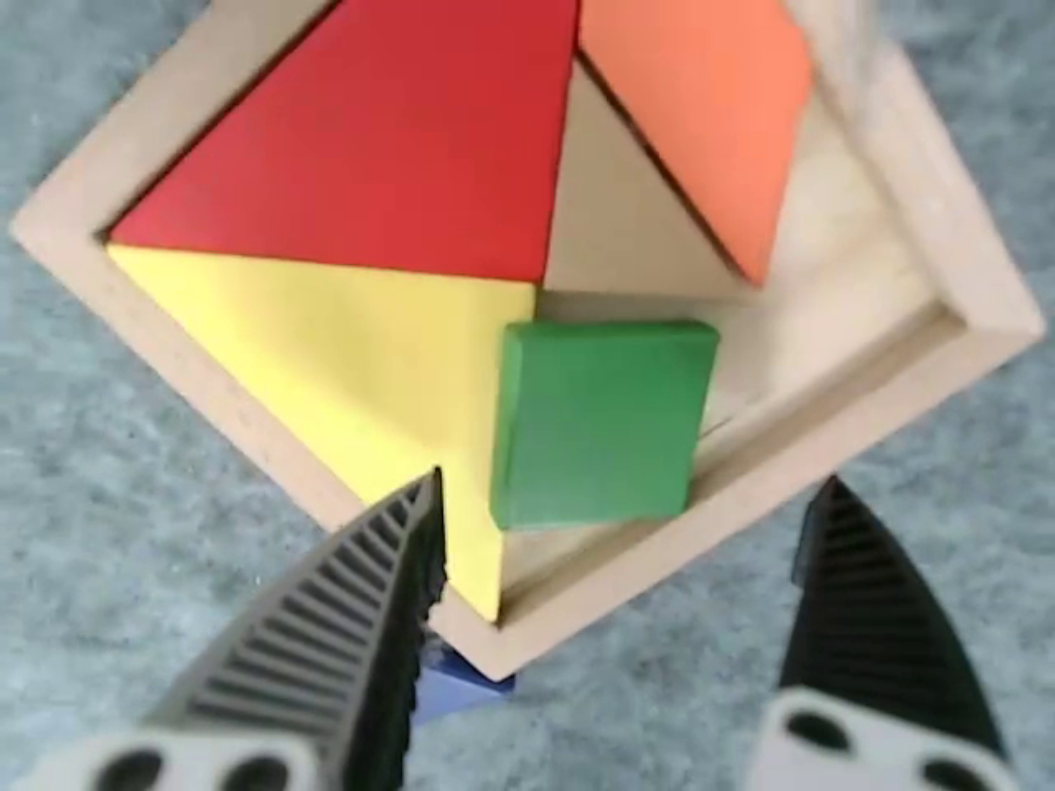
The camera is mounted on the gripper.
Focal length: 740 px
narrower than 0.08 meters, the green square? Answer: Yes
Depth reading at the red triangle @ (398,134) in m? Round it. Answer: That's 0.11 meters.
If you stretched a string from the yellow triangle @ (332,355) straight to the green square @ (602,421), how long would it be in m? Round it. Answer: My estimate is 0.05 meters.
